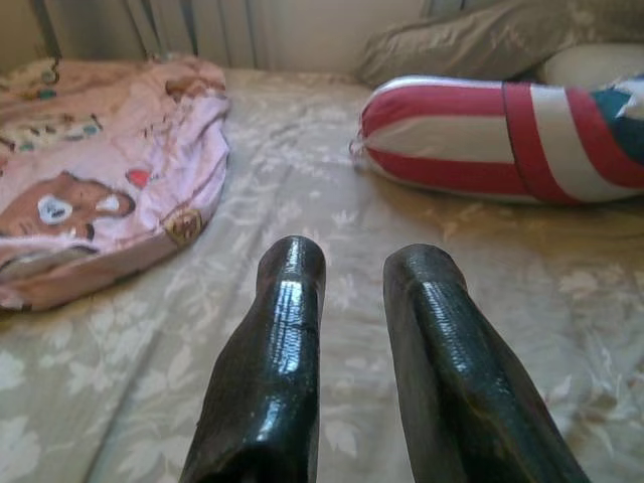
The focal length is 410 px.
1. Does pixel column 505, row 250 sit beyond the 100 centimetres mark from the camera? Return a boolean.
false
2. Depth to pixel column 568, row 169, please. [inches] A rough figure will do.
26 inches, roughly.
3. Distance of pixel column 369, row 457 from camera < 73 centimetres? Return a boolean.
true
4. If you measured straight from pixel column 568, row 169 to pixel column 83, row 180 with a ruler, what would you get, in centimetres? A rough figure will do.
My estimate is 83 centimetres.
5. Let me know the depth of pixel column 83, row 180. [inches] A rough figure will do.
It's 28 inches away.
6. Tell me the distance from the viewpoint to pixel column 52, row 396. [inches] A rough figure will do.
I'd estimate 16 inches.
